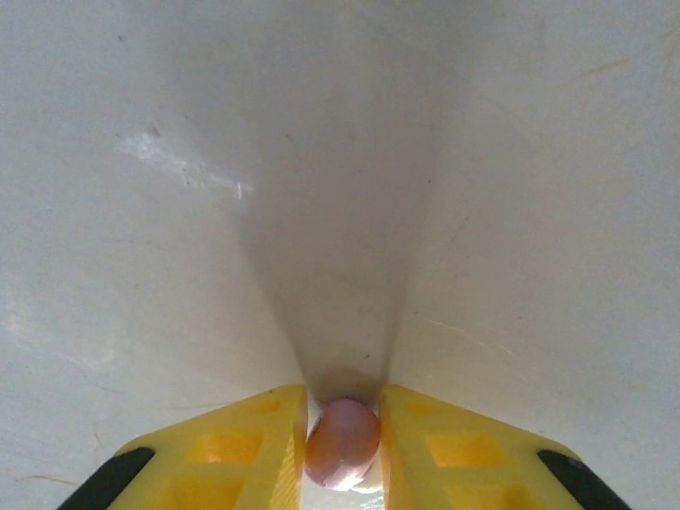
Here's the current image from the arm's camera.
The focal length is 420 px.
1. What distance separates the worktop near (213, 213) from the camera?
It's 2.8 inches away.
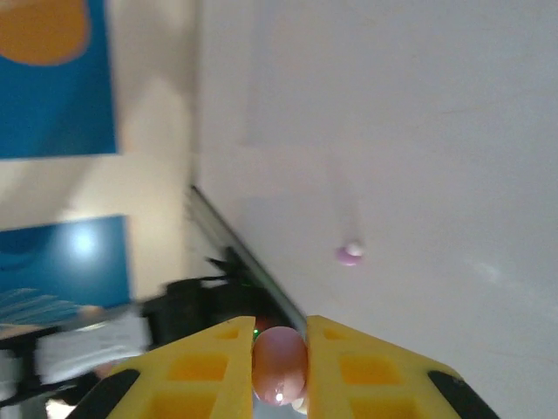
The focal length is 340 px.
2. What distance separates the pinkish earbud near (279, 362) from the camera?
It's 2.9 inches away.
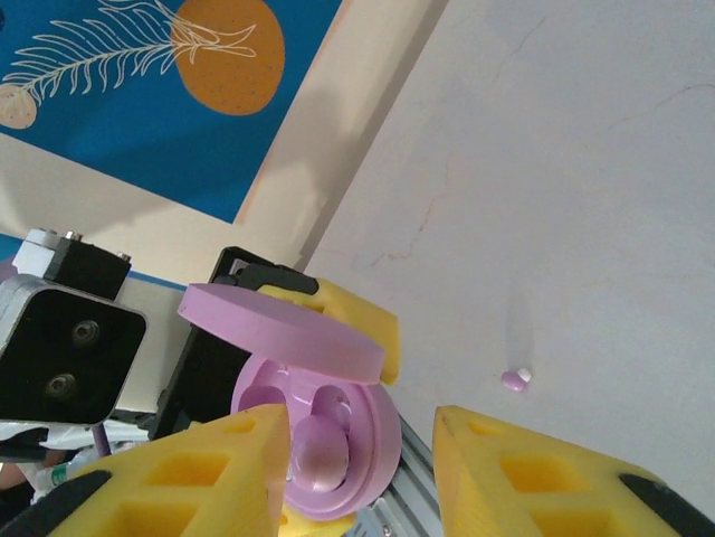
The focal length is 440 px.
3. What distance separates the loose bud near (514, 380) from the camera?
It's 15.6 inches away.
